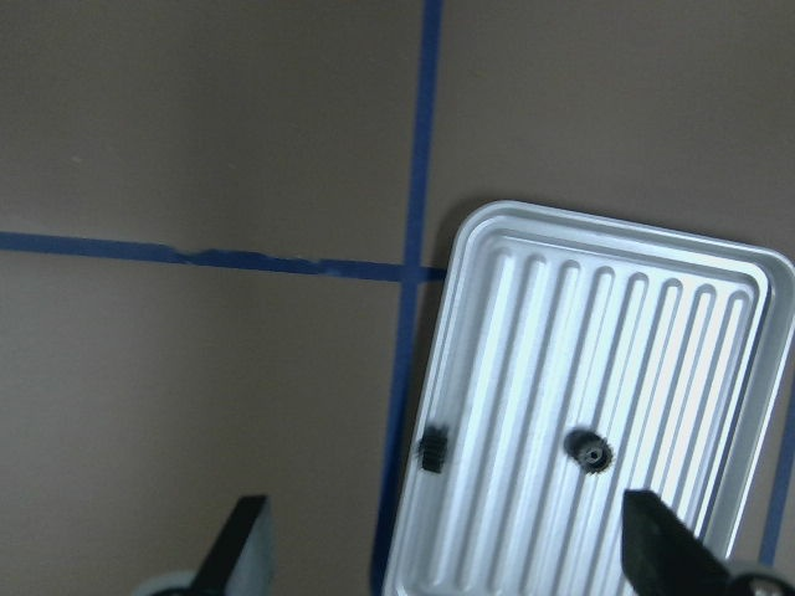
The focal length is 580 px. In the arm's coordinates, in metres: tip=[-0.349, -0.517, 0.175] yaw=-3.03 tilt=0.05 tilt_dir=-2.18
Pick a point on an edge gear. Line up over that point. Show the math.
Edge gear: at (434, 448)
Going straight down, the gripper lands at: (411, 375)
Gap right in the image ≈ 0.011 m
Gap up in the image ≈ -0.037 m
Image right, in the arm's axes = (cos(yaw), sin(yaw)) = (cos(-3.03), sin(-3.03)) = (-0.994, -0.111)
Image up, in the arm's axes = (-sin(yaw), cos(yaw)) = (0.111, -0.994)
Move = gap right × image right + gap up × image up = 0.011 × (-0.994, -0.111) + (-0.037) × (0.111, -0.994) = (-0.015, 0.036) m
Goal = tip + move = (-0.349, -0.517) + (-0.015, 0.036) = (-0.364, -0.481) m
Distance to move = √((-0.015)² + 0.036²) = 0.039 m
Lined up already (within 0.02 m)? 0.039 ≥ 0.02, so no
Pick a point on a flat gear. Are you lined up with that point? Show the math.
Flat gear: at (586, 451)
Going straight down, the gripper lands at: (411, 375)
Gap right in the image ≈ 0.100 m
Gap up in the image ≈ -0.045 m
Image right, in the arm's axes = (cos(yaw), sin(yaw)) = (cos(-3.03), sin(-3.03)) = (-0.994, -0.111)
Image up, in the arm's axes = (-sin(yaw), cos(yaw)) = (0.111, -0.994)
Move = gap right × image right + gap up × image up = 0.100 × (-0.994, -0.111) + (-0.045) × (0.111, -0.994) = (-0.104, 0.034) m
Goal = tip + move = (-0.349, -0.517) + (-0.104, 0.034) = (-0.453, -0.483) m
Distance to move = √((-0.104)² + 0.034²) = 0.109 m
Lined up (within 0.02 m)? 0.109 ≥ 0.02, so no
